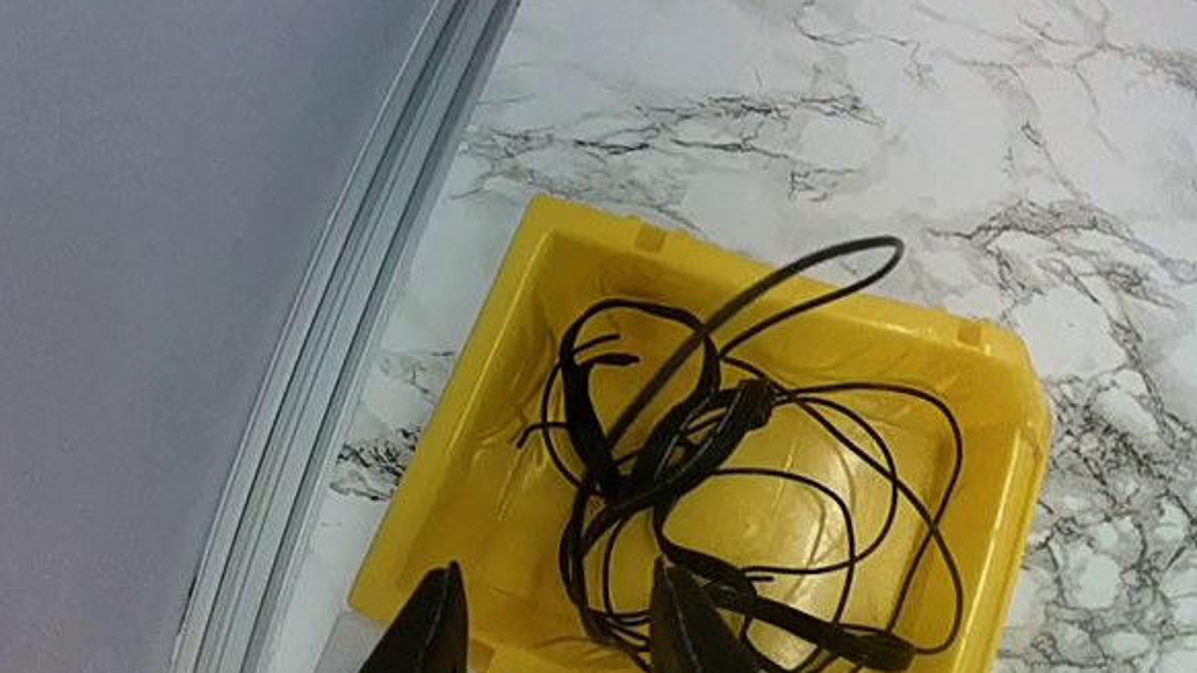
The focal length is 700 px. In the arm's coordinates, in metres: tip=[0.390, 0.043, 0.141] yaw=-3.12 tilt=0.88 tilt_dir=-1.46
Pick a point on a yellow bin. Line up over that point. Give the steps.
Yellow bin: pixel (605, 254)
Going straight down, the gripper lands at: (606, 570)
Gap right in the picture ≈ 0.006 m
Gap up in the picture ≈ 0.082 m
Picture right, in the arm's axes = (cos(yaw), sin(yaw)) = (cos(-3.12), sin(-3.12)) = (-1.000, -0.022)
Picture up, in the arm's axes = (-sin(yaw), cos(yaw)) = (0.022, -1.000)
Move = gap right × picture right + gap up × picture up = 0.006 × (-1.000, -0.022) + 0.082 × (0.022, -1.000) = (-0.004, -0.082) m
New position = tip + move = (0.390, 0.043) + (-0.004, -0.082) = (0.386, -0.039) m
Length of the move = √((-0.004)² + (-0.082)²) = 0.082 m
Lined up before the move (within 0.02 m)? 0.082 ≥ 0.02, so no
